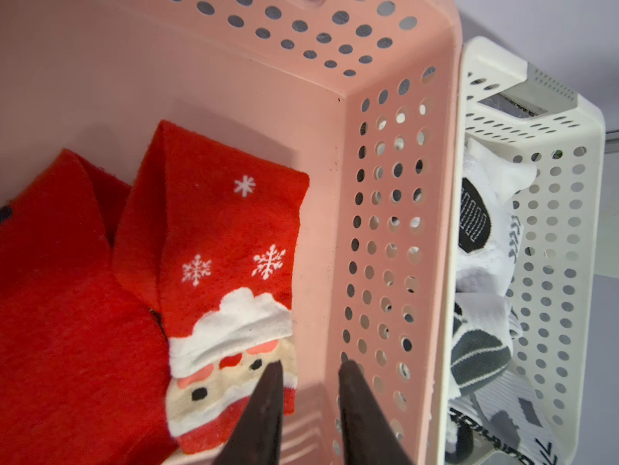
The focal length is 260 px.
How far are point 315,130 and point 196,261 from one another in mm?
113

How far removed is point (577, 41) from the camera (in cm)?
26.6

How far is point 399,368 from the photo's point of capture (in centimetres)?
14.6

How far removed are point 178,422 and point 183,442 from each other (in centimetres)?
1.1

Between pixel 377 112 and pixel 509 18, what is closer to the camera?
pixel 377 112

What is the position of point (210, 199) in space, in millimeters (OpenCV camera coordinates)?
(-50, -16, 130)

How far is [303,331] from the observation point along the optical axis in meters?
0.188

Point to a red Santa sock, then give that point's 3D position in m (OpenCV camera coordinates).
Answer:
(224, 262), at (-0.046, 0.015, 0.141)

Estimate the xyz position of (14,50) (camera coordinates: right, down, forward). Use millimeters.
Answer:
(-126, -73, 109)

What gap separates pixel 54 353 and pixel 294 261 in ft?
0.402

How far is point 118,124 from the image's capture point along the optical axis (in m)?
0.128

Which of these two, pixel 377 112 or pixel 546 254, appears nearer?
pixel 377 112

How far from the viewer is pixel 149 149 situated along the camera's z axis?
12.1 centimetres

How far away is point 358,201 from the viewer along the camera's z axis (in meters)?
0.182

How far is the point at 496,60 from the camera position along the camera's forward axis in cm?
14.1

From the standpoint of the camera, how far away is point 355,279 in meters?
0.178

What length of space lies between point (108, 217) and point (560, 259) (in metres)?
0.355

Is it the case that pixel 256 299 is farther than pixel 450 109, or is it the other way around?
pixel 256 299
